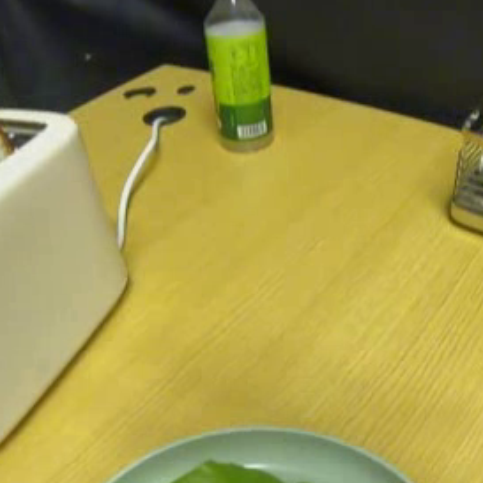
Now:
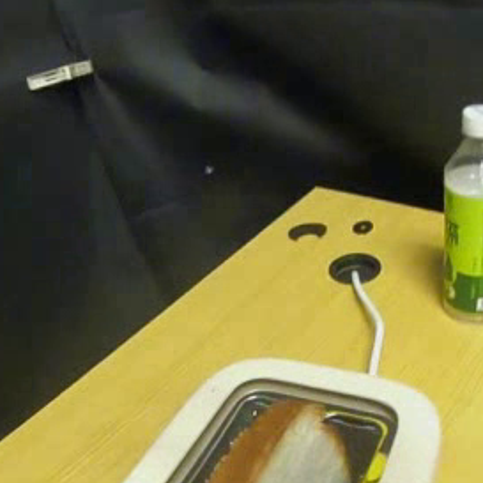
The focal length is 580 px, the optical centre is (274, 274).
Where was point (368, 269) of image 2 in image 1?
[173, 117]
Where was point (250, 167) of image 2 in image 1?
[113, 49]
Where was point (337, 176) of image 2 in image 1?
[182, 55]
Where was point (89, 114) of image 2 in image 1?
out of view
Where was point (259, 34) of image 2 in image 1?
out of view
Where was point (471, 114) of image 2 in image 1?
out of view
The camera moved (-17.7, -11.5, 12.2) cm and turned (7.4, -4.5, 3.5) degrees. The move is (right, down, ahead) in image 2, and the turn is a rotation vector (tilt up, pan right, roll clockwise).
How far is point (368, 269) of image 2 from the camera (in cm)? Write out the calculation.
Same point in image 1: (173, 117)
Lens distortion: too large to triangulate
Depth by eye ≈ 59.3 cm
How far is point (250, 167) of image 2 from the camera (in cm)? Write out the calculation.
Same point in image 1: (113, 49)
Lens distortion: too large to triangulate
Depth by eye ≈ 81.6 cm
